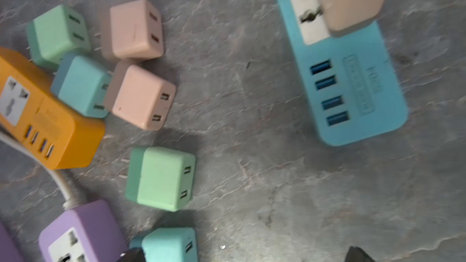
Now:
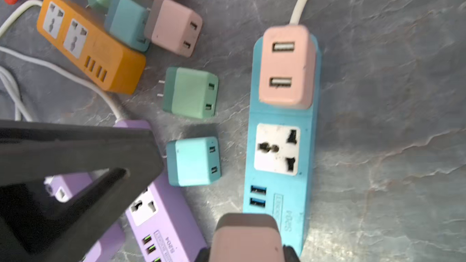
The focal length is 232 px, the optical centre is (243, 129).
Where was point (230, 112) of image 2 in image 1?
[209, 197]
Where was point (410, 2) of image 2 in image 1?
[407, 91]
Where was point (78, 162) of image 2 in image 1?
moved
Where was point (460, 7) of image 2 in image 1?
[459, 102]
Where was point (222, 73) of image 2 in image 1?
[199, 151]
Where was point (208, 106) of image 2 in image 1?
[183, 193]
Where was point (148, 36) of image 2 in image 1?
[108, 106]
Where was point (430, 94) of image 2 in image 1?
[435, 193]
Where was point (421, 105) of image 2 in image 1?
[426, 204]
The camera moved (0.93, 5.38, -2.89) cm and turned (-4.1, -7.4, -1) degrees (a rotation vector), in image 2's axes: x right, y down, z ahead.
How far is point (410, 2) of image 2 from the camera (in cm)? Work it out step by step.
Same point in image 1: (407, 91)
Lens distortion: small, but non-square pixels can throw off triangulation
Estimated depth ≈ 16.7 cm
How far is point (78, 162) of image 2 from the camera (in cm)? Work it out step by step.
Same point in image 1: it moved, so can't triangulate
Estimated depth ≈ 8.8 cm
